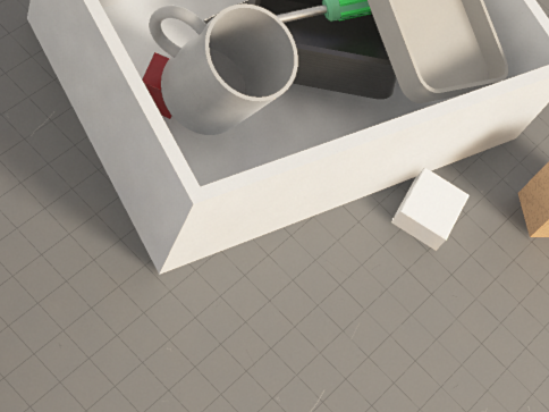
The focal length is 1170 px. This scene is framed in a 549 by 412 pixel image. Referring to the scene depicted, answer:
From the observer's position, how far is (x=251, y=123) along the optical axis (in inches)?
40.01

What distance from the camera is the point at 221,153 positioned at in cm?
99.3

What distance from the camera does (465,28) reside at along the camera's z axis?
1037 millimetres

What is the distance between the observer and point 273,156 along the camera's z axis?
100.7cm

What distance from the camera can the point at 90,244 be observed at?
92.1 centimetres

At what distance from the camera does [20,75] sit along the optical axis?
975mm
